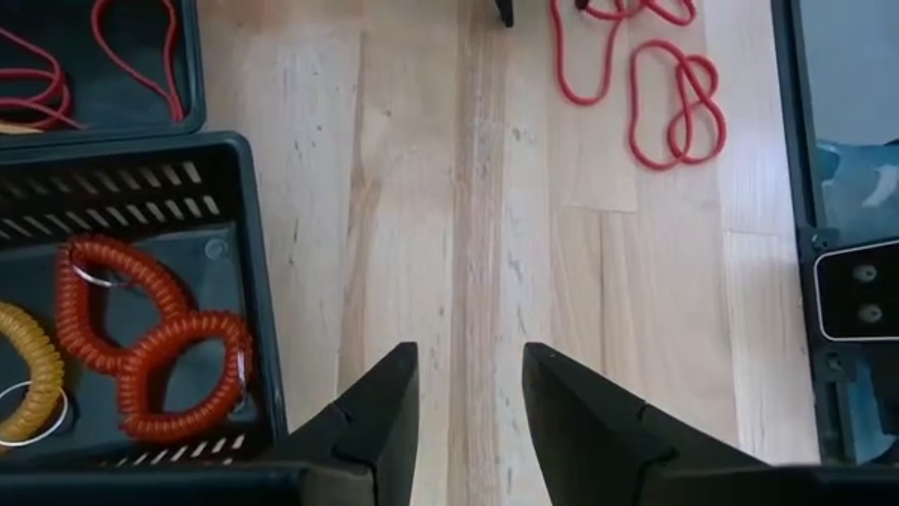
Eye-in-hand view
If only the orange-red coil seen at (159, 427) can be moved, which way, left or right, should it go in the camera image to line up with the gripper? -> right
Would a small rightward shift of the gripper, as seen by the wrist camera, take it away from or toward the orange-red coil? -> away from
